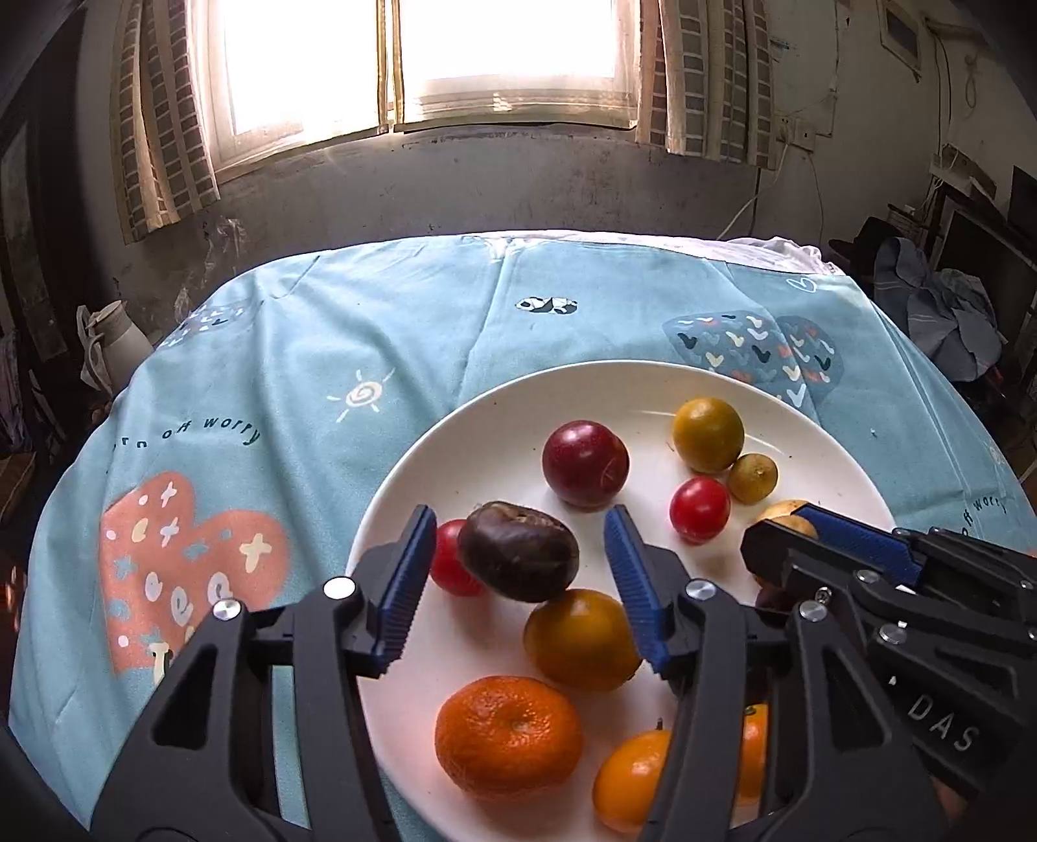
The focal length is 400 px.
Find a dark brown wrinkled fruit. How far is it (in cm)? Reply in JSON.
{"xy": [516, 551], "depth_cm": 11.4}
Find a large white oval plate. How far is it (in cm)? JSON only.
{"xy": [836, 453], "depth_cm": 16.9}
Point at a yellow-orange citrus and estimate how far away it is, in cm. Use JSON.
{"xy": [579, 637], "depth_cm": 11.0}
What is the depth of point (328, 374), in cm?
25.8
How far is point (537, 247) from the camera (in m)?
0.424
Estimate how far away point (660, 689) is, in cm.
12.0
